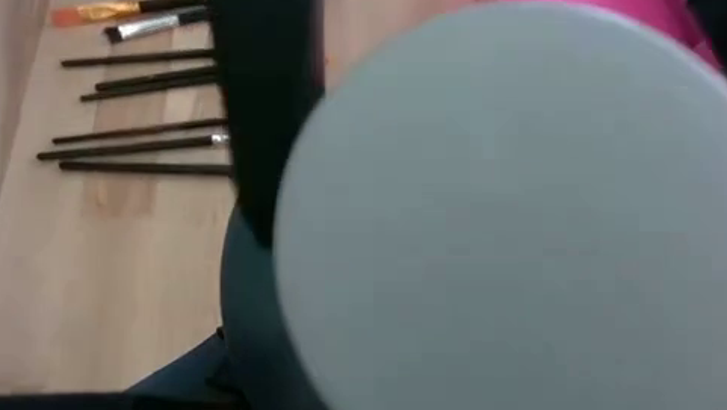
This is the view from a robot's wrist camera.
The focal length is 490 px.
Q: At what distance from the camera does the brushes located at (x=141, y=130) appear? (Unit: centimetres) A rough figure will do. Don't use digits.
A: Thirty-two centimetres.
Q: Report the point-to-point distance between the brushes located at (x=141, y=130) and the surface at (x=346, y=142). (Unit: centimetres) A rough figure will do. Don't use digits.
A: Thirty centimetres.
Q: Who's closer to the camera, the surface at (x=346, y=142) or the surface at (x=41, y=158)?
A: The surface at (x=346, y=142).
Q: How far does the camera sit from the surface at (x=73, y=230)? (Unit: centimetres) A rough figure will do. Don't use digits.
A: Twenty-nine centimetres.
